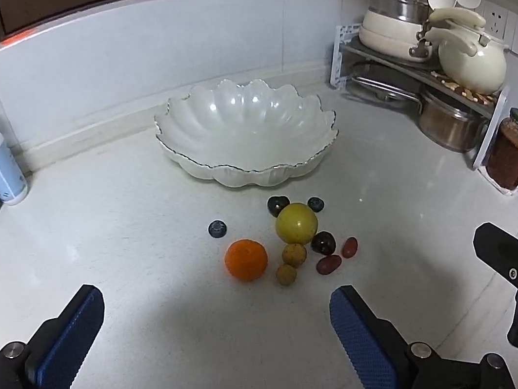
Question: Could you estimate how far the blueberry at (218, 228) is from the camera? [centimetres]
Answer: 36.4 cm.

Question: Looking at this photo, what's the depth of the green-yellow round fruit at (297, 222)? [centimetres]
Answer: 32.6 cm.

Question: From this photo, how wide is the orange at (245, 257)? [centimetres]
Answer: 4.6 cm.

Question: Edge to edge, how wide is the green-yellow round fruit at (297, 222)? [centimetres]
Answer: 4.9 cm.

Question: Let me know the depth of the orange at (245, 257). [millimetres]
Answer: 308 mm.

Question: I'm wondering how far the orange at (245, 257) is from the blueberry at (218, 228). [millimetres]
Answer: 67 mm.

